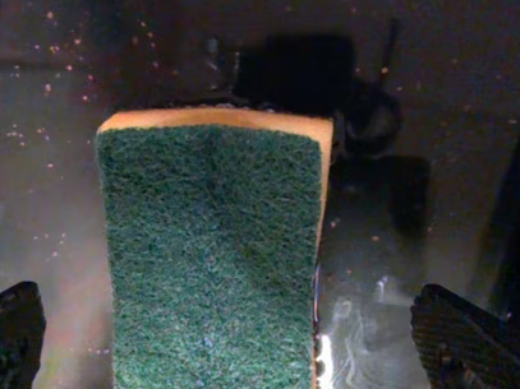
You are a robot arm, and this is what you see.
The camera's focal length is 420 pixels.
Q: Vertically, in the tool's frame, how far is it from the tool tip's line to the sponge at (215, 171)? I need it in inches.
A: up by 1
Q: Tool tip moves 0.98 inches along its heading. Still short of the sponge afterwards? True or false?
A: False
